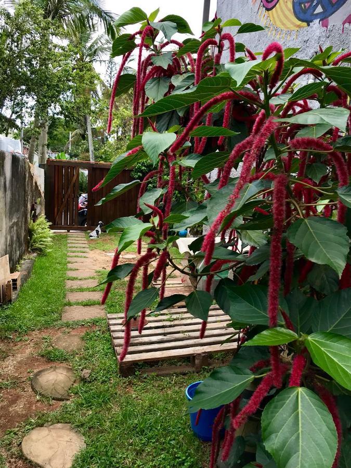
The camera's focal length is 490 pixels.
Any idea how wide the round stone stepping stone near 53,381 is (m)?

0.35 m

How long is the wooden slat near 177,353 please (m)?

0.94 m

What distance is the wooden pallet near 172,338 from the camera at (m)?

4.41 m

